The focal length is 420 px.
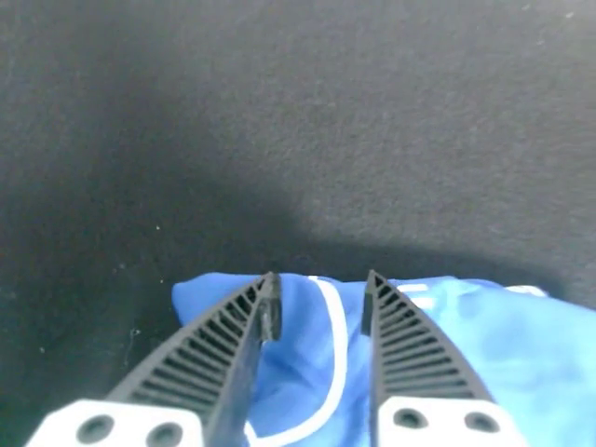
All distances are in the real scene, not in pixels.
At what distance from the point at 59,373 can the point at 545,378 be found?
17.6cm

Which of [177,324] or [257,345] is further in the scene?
[177,324]

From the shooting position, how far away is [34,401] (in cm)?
16.0

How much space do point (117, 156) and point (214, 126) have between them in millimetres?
43

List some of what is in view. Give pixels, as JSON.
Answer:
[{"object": "thin white cord", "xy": [340, 362]}]

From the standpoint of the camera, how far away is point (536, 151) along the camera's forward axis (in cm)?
18.8

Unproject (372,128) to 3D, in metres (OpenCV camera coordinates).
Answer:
(0.029, -0.043, 0.187)

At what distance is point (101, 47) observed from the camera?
189 millimetres

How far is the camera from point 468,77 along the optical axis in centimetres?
19.3

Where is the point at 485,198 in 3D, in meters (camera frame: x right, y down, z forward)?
(0.077, -0.011, 0.183)

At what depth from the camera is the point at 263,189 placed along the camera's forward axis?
0.592 ft

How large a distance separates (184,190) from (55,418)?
116 millimetres

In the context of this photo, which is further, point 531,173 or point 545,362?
point 531,173

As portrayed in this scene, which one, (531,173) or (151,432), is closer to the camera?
(151,432)

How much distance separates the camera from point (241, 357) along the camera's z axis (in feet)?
0.323

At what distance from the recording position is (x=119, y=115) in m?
0.184

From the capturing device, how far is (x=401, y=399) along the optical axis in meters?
0.079

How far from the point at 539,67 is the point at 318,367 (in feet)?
0.552
